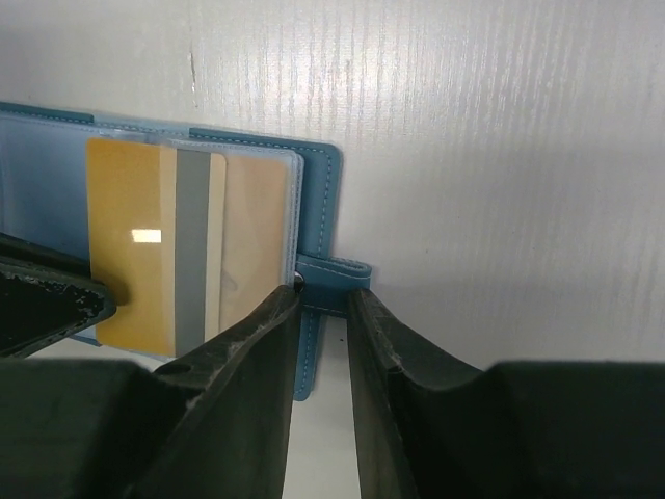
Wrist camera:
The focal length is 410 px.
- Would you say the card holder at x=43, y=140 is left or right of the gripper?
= left
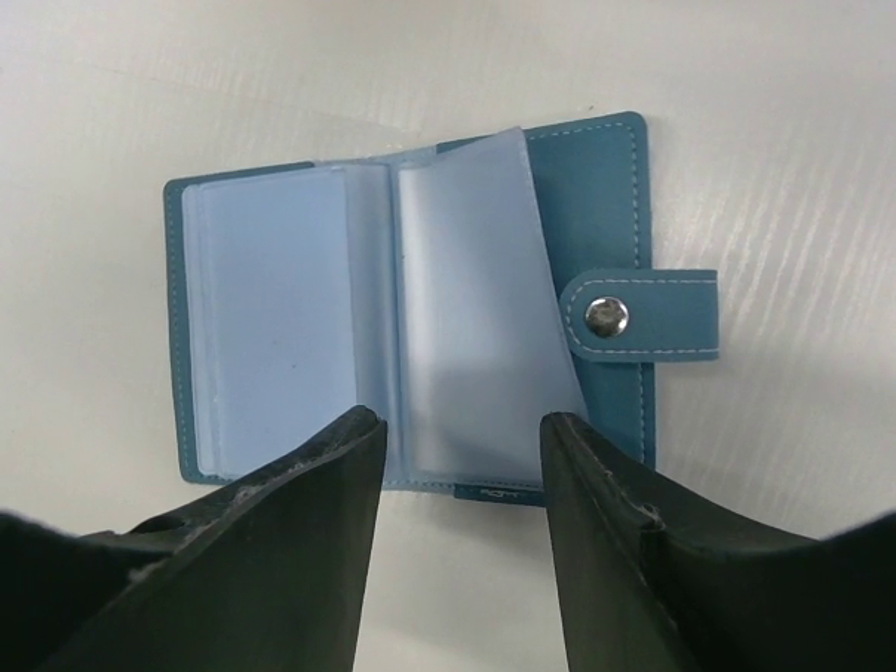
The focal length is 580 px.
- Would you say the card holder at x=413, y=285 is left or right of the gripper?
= left
